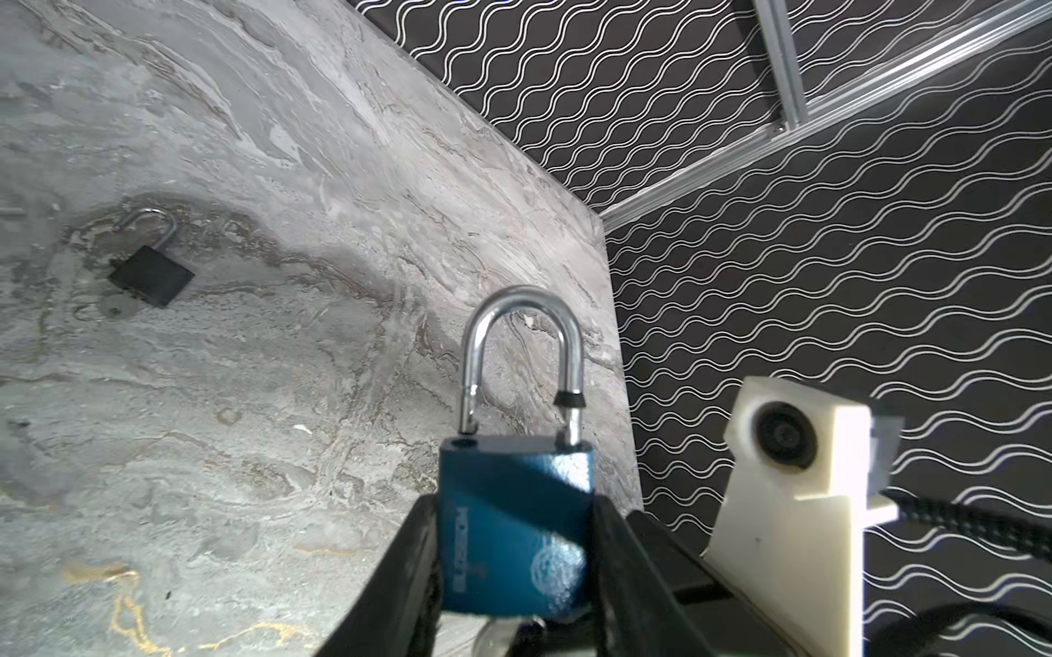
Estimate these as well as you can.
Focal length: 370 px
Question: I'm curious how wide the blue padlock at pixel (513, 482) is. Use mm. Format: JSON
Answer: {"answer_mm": 36}

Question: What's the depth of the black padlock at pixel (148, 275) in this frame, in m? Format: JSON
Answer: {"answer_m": 0.243}

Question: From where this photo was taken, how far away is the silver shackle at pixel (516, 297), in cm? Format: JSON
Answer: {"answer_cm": 9.5}

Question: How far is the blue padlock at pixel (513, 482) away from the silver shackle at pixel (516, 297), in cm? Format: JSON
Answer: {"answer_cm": 4.1}

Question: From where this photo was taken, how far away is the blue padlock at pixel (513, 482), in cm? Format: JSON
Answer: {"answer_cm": 8.4}

